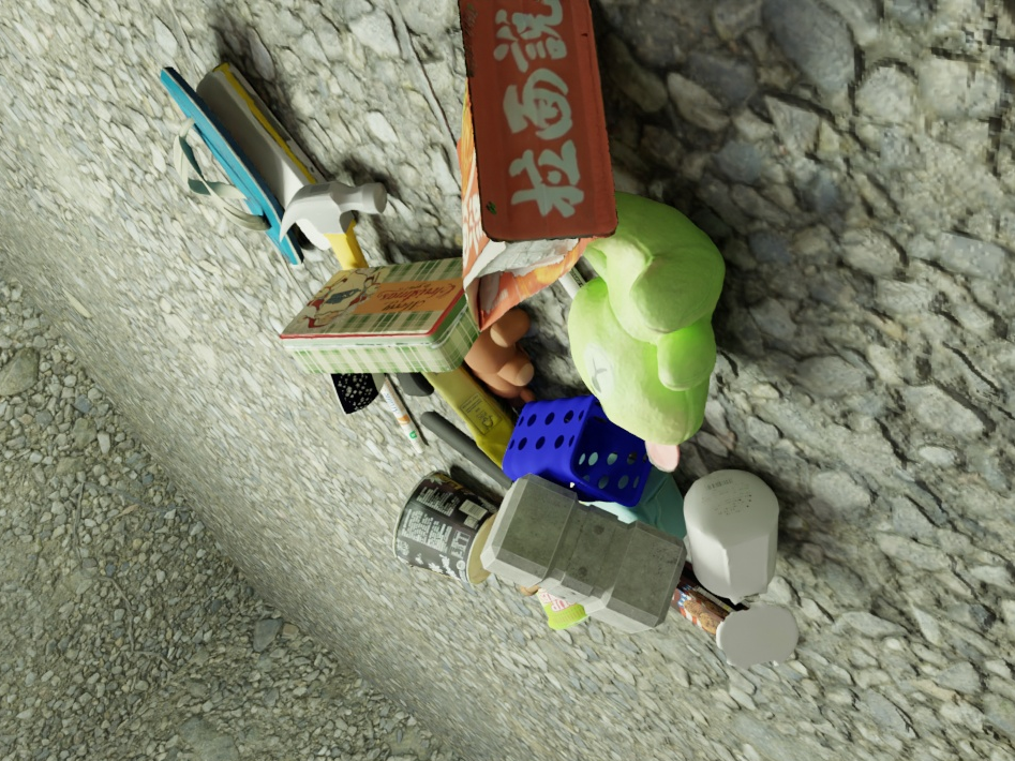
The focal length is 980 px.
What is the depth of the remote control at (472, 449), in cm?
121.3
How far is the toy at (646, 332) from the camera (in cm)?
69.9
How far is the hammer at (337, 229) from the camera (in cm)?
105.4
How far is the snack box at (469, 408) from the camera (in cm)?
100.8
